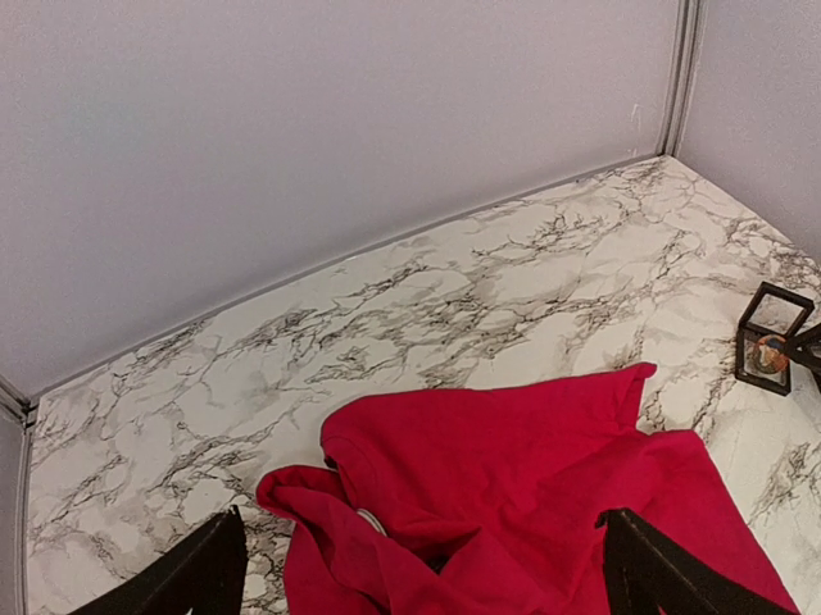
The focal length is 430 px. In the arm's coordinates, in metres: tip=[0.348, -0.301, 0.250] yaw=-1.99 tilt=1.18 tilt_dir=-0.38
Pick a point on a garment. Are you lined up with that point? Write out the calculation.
Garment: pixel (491, 483)
Where the gripper would land if lowered vertically: (444, 593)
Error right in the picture ~ 0.036 m
Error up in the picture ~ 0.099 m
Picture right, in the arm's axes = (cos(yaw), sin(yaw)) = (cos(-1.99), sin(-1.99)) = (-0.407, -0.913)
Picture up, in the arm's axes = (-sin(yaw), cos(yaw)) = (0.913, -0.407)
Move = error right * picture right + error up * picture up = 0.036 * (-0.407, -0.913) + 0.099 * (0.913, -0.407) = (0.076, -0.073) m
Goal = tip + move = (0.348, -0.301) + (0.076, -0.073) = (0.424, -0.374) m
Length of the move = sqrt(0.076**2 + (-0.073)**2) = 0.105 m
Lined up (within 0.02 m)? 0.105 >= 0.02, so no
